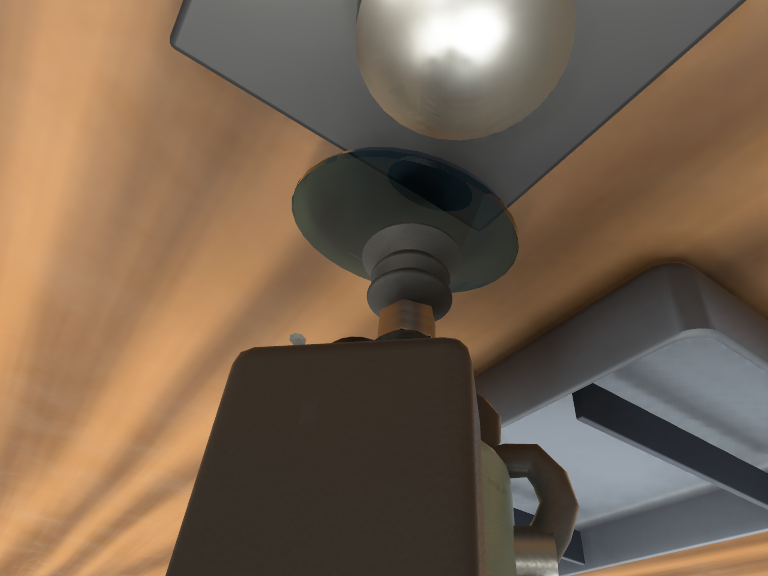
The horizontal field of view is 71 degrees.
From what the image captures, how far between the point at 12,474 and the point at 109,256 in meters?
0.26

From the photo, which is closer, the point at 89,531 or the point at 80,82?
the point at 80,82

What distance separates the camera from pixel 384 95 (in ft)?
0.31

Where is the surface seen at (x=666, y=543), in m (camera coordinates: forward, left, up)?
(0.283, -0.148, -0.134)

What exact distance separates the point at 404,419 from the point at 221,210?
0.411 feet

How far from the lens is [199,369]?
0.24m

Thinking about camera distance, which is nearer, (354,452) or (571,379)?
(354,452)

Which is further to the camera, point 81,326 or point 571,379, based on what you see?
point 81,326

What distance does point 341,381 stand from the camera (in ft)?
0.21

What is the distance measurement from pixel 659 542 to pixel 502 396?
16.4cm

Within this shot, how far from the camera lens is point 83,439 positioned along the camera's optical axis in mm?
302

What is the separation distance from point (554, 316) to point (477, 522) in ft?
0.49

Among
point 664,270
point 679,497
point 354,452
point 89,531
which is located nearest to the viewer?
point 354,452

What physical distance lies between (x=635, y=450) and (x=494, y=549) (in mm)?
211

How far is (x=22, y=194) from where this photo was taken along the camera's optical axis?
16.8 cm

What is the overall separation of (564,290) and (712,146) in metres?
0.06

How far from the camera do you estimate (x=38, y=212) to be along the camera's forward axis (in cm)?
17.3

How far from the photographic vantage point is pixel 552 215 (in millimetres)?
158

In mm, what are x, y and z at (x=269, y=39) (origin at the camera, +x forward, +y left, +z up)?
(114, 24, 52)

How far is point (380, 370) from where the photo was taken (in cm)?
6.5

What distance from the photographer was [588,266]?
0.17 meters

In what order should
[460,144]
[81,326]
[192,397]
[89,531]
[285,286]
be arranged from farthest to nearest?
[89,531]
[192,397]
[81,326]
[285,286]
[460,144]

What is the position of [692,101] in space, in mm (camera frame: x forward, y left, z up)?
(129, -74, 45)
